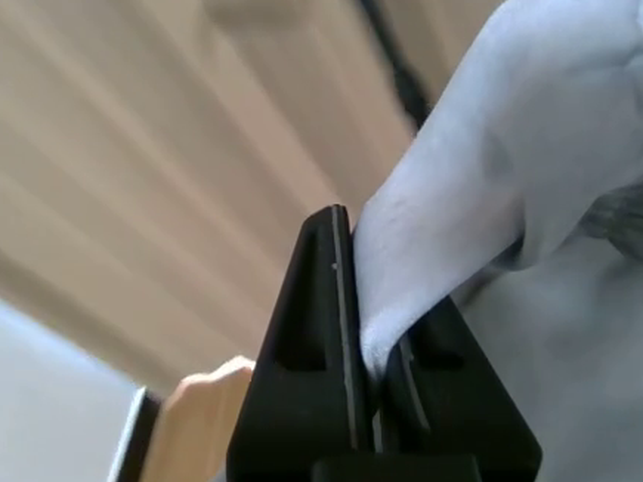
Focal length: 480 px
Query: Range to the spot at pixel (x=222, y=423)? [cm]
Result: 147.8 cm
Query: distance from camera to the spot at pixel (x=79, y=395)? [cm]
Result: 135.2 cm
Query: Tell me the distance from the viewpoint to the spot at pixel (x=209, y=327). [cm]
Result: 133.9 cm
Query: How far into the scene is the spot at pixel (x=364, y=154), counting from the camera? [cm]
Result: 87.9 cm
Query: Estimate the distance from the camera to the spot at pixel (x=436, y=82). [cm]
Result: 78.0 cm
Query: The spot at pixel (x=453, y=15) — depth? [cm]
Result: 68.9 cm
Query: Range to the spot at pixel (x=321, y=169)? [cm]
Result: 87.6 cm
